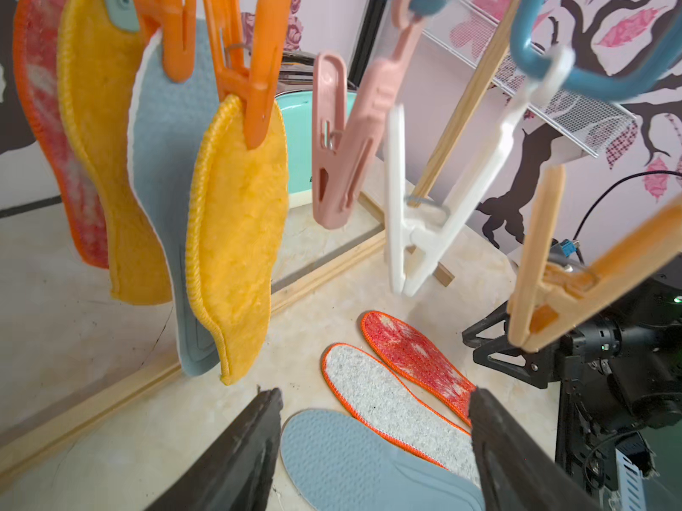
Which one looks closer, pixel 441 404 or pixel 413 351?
pixel 441 404

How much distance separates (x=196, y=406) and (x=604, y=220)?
79.9 cm

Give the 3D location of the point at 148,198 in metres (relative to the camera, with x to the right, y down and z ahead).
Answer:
(-0.093, -0.027, 0.151)

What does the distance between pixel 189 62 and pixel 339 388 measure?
1.077ft

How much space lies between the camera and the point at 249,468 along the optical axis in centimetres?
8.1

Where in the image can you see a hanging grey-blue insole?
[161, 177]

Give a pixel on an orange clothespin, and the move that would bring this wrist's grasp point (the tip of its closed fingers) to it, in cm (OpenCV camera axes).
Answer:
(258, 89), offset (-4.3, -11.1, 2.3)

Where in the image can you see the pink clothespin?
[338,141]

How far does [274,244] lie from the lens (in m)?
0.199

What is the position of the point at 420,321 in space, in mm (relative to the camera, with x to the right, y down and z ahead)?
(134, 101, 465)

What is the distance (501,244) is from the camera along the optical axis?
73.8 centimetres

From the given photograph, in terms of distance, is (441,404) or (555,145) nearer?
(441,404)

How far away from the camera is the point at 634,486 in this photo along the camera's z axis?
1.234 ft

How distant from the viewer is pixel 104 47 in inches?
5.43

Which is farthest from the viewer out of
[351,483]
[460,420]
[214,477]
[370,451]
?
[460,420]

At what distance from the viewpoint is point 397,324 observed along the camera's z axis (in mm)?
442

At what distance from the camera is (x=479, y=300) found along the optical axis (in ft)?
1.777

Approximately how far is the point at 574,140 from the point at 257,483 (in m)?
0.722

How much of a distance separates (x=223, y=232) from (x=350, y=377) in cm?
27.3

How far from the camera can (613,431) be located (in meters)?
0.382
